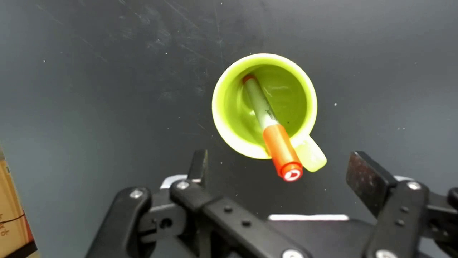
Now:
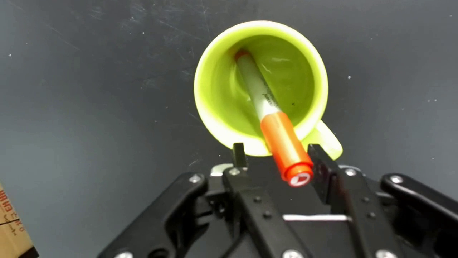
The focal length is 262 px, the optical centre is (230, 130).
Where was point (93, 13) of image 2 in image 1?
[124, 33]
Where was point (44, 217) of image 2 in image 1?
[49, 212]
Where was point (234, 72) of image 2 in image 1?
[241, 92]
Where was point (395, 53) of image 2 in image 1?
[372, 88]
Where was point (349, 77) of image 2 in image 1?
[335, 104]
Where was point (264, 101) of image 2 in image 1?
[266, 115]
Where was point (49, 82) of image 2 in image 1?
[76, 87]
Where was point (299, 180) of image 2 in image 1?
[291, 175]
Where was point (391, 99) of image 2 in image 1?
[369, 124]
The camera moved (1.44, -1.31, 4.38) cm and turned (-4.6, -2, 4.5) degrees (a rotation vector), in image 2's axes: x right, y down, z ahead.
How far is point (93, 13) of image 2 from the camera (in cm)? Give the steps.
Match in image 1: (124, 33)
Lens distortion: small
With the camera's turn undone = (124, 33) rotated by (4.6, 2, -4.5) degrees = (123, 18)
Disparity in x = 123 − 93 = 30 px
Pixels from centre = 123 − 230 = -107 px
Depth = (focal length × move right − pixels from centre × move ahead) / disparity = (262 × 1.44 − (-107) × 4.38) / 30 = (377.28 − (-468.66)) / 30 = 845.94 / 30 = 28.2 cm
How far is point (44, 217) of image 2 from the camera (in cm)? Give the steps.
Match in image 1: (49, 212)
Lens distortion: small
With the camera's turn undone = (49, 212) rotated by (4.6, 2, -4.5) degrees = (72, 201)
Disparity in x = 72 − 44 = 28 px
Pixels from centre = 72 − 230 = -158 px
Depth = (focal length × move right − pixels from centre × move ahead) / disparity = (262 × 1.44 − (-158) × 4.38) / 28 = (377.28 − (-692.04)) / 28 = 1069.32 / 28 = 38.2 cm
